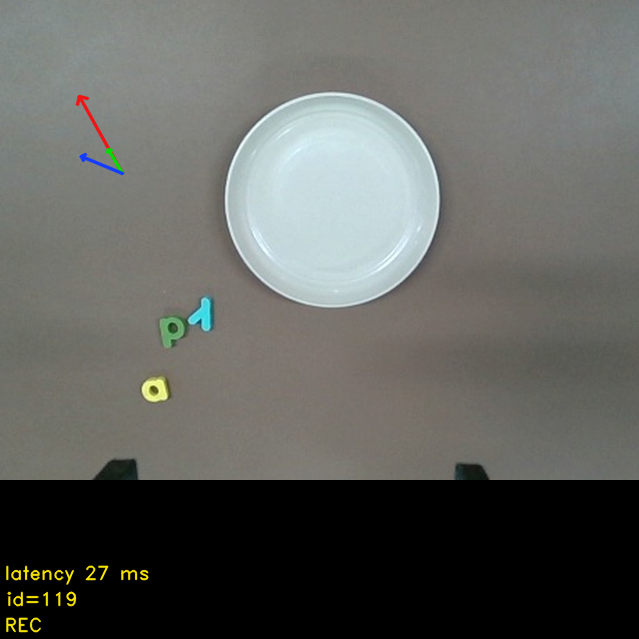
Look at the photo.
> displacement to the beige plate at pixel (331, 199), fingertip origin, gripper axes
0.9 centimetres to the right / 9.4 centimetres up / 36.6 centimetres forward
